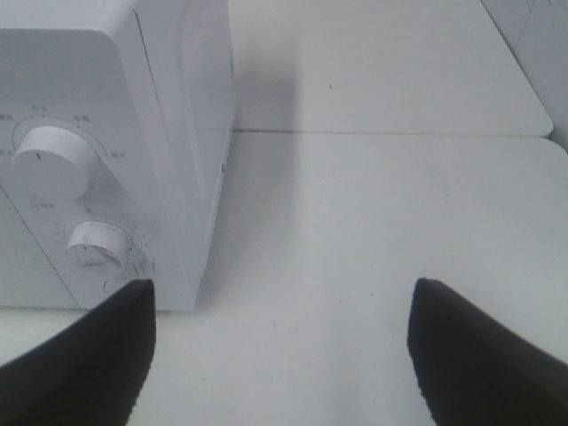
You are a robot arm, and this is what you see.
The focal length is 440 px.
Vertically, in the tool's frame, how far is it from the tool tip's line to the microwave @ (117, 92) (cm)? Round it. 4 cm up
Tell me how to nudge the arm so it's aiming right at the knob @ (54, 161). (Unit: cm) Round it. 11 cm left / 1 cm up
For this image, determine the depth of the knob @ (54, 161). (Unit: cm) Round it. 22 cm
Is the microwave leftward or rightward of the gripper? left
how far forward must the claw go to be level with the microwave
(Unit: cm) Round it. 12 cm
